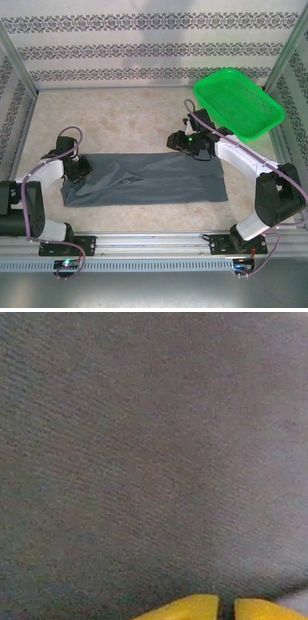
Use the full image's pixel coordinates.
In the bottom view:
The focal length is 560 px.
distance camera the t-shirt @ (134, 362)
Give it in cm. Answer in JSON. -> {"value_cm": 9.5}
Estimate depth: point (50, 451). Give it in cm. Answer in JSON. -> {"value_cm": 9.4}
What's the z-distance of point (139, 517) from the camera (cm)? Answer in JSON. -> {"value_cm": 10.2}
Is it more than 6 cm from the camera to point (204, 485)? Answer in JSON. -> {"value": true}
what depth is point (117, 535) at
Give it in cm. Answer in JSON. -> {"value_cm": 10.2}
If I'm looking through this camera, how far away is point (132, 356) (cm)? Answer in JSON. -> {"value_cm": 9.5}
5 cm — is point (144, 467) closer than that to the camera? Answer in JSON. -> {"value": false}
